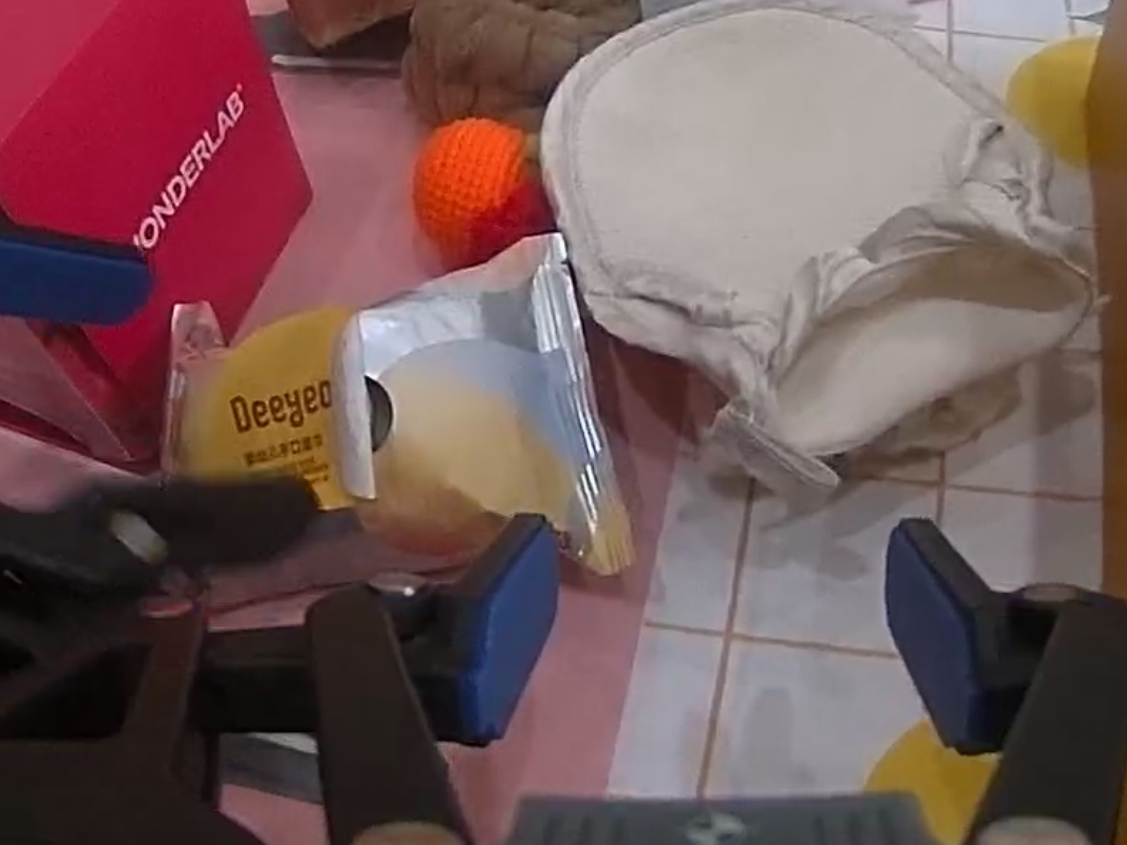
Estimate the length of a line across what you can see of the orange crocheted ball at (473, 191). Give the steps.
Real span ~ 3.8 cm
Edges: (413, 205), (540, 176)
Span in the image = sqrt((540 - 413)**2 + (205 - 176)**2) = 130 px
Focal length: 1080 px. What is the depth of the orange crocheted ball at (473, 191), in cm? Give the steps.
Distance = focal length * real span / span in the image = 1080 * 3.8 / 130 = 31.6 cm
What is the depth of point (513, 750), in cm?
23.0
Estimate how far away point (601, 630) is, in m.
0.250
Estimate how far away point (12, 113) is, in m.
0.199
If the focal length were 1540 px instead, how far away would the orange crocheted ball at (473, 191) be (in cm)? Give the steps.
Distance = focal length * real span / span in the image = 1540 * 3.8 / 130 = 45.0 cm
